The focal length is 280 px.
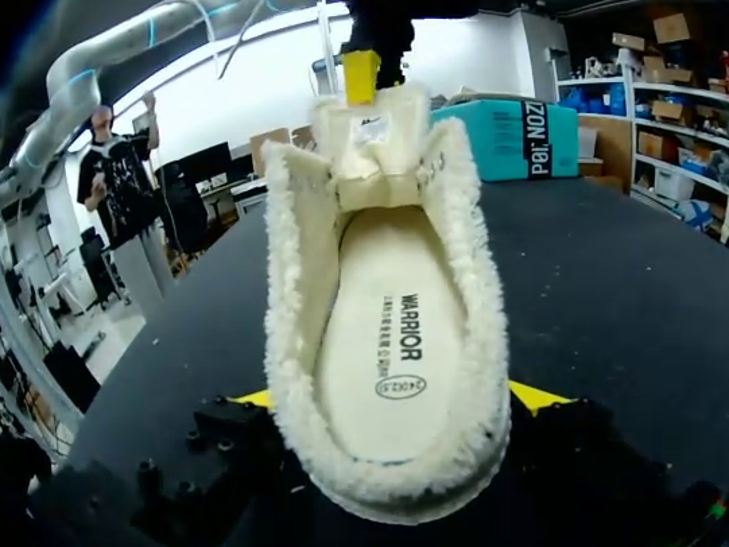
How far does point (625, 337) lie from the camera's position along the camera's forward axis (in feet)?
0.322

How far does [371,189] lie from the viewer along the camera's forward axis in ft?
0.533

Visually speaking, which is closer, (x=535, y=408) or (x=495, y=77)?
(x=535, y=408)

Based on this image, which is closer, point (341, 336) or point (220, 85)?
point (341, 336)

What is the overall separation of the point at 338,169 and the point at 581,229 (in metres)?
0.237

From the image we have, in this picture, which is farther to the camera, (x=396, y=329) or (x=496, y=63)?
(x=496, y=63)

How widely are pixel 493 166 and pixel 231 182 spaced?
3024mm

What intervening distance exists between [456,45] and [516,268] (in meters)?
3.942

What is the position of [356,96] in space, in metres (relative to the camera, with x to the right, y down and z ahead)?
(-0.009, -0.120, 0.165)

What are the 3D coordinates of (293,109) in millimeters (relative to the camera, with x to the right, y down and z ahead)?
(-870, -1861, 2784)

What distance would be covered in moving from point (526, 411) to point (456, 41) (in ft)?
13.428

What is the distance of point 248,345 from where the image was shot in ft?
0.545

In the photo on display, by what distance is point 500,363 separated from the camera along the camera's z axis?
6.2 cm

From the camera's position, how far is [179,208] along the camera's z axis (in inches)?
77.63

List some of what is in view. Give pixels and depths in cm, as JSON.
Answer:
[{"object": "insole", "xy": [388, 326], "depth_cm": 11.3}]

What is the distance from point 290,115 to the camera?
2805 mm

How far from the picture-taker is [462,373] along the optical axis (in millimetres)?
63

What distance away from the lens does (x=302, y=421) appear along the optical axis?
0.063 meters
